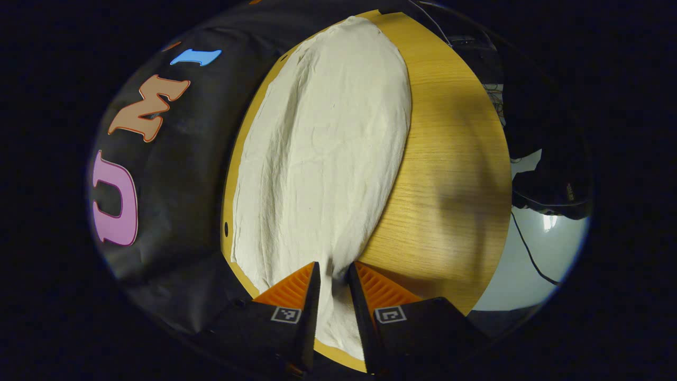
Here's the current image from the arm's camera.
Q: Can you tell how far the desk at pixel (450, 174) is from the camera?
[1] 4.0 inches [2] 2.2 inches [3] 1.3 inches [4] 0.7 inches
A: 1
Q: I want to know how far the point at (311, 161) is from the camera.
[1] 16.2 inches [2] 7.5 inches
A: 2
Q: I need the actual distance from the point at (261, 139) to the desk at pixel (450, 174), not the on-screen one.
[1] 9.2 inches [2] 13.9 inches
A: 2
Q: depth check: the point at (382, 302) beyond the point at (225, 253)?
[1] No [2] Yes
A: 1
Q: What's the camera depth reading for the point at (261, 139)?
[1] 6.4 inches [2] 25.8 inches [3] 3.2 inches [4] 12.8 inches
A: 4
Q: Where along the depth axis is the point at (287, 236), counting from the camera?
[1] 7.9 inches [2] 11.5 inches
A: 1
